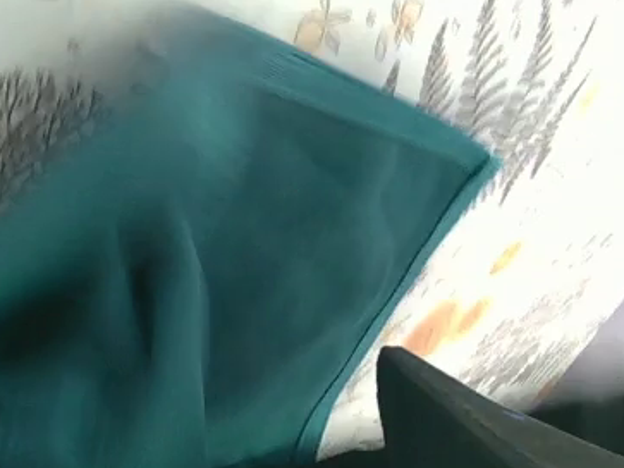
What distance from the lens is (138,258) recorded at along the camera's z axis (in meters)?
0.131

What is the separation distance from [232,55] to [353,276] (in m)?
0.084

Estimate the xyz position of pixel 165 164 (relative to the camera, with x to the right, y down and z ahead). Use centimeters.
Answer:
(-2.9, -1.4, 13.3)

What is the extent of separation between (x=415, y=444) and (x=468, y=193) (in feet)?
0.413

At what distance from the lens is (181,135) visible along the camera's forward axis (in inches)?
5.27

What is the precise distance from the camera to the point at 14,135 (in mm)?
110

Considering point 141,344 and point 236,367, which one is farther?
point 236,367

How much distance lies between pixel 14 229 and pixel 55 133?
19 millimetres

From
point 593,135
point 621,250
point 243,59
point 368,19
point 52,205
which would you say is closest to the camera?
point 52,205

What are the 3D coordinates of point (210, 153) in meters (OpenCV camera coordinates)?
(-0.022, -0.017, 0.142)

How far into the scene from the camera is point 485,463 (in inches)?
3.66

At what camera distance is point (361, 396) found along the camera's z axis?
307 millimetres

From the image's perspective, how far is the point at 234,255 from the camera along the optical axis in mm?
163

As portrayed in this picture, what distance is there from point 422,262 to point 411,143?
0.176 feet

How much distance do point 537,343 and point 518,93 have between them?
29.7 cm

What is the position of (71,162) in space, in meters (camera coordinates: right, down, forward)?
(-0.044, -0.013, 0.118)

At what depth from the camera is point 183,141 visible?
135 millimetres

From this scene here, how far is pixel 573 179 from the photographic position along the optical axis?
33.1 centimetres

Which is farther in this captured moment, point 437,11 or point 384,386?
point 437,11

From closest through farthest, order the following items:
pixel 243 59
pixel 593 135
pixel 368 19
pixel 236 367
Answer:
pixel 243 59, pixel 368 19, pixel 236 367, pixel 593 135

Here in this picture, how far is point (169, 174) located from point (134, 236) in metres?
0.015

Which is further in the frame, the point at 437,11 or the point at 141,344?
the point at 437,11

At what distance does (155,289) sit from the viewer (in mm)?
133
